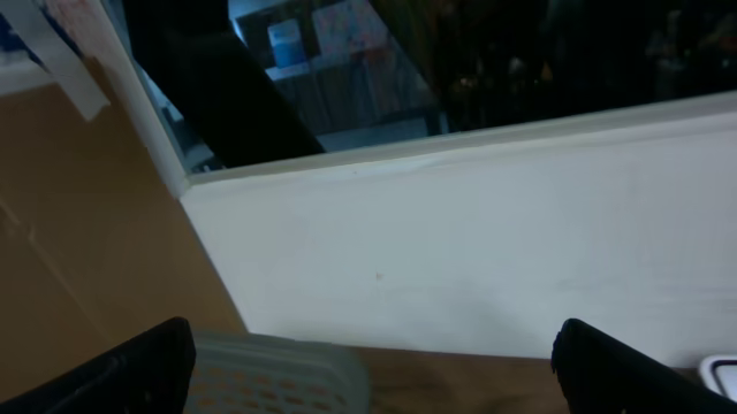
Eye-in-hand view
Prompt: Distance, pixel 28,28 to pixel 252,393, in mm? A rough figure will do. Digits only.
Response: 556

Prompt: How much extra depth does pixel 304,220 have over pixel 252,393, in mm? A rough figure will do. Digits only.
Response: 225

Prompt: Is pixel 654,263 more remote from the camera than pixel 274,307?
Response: No.

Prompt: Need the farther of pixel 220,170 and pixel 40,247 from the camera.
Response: pixel 220,170

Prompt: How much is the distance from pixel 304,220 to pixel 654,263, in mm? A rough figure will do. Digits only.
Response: 494

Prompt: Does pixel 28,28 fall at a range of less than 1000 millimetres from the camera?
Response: Yes.

